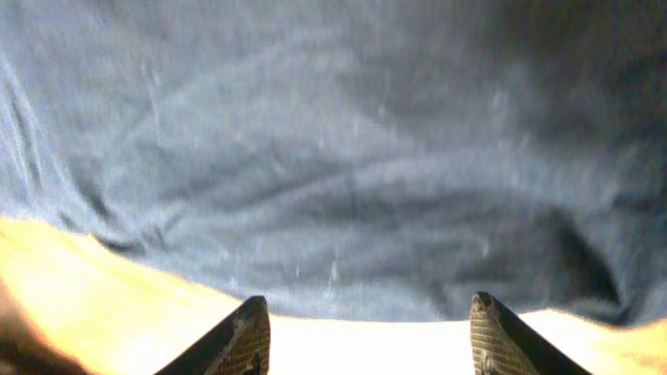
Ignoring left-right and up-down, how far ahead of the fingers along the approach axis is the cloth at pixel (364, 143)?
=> 7.5 centimeters
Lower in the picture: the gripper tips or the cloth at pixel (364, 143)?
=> the gripper tips
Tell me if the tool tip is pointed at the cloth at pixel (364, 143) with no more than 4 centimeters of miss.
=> yes
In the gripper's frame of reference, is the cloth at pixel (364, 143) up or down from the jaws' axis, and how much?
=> up 2.1 centimeters
